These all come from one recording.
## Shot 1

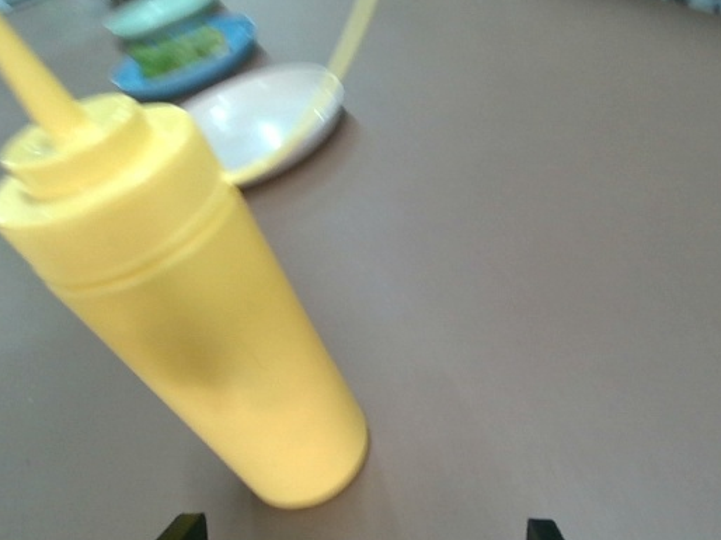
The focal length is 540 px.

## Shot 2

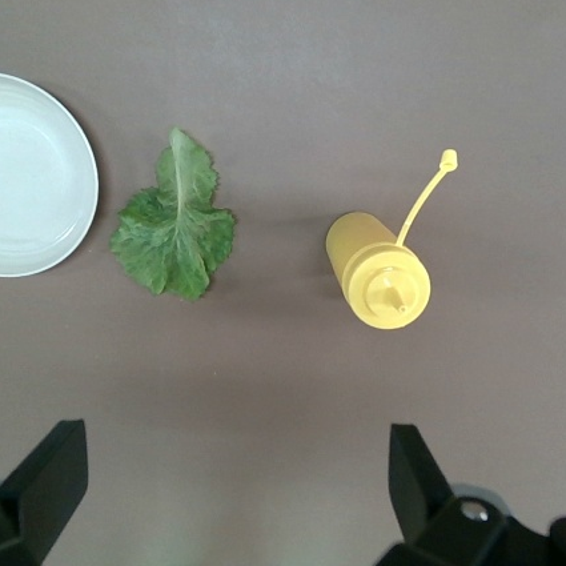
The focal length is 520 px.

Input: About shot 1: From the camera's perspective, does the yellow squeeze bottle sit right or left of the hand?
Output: left
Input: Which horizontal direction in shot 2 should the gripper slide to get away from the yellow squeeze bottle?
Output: left
